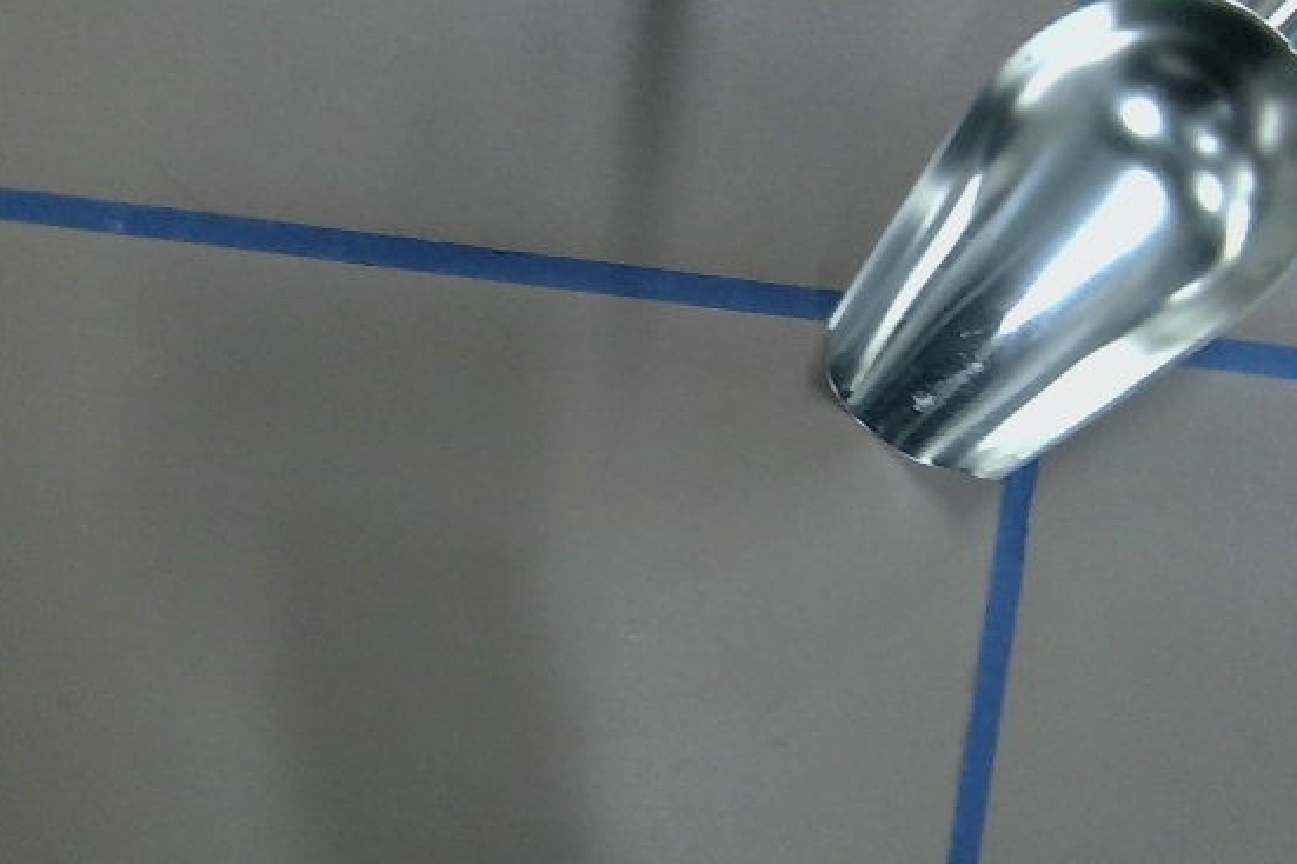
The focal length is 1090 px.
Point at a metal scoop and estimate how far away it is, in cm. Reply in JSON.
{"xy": [1123, 194], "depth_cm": 31.2}
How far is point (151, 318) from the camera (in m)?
0.338
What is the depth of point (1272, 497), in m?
0.337
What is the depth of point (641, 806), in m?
0.343
